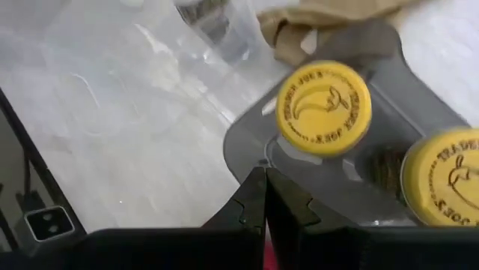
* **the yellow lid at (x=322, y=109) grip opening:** 0.047 metres
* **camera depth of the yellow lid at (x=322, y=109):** 0.124 metres
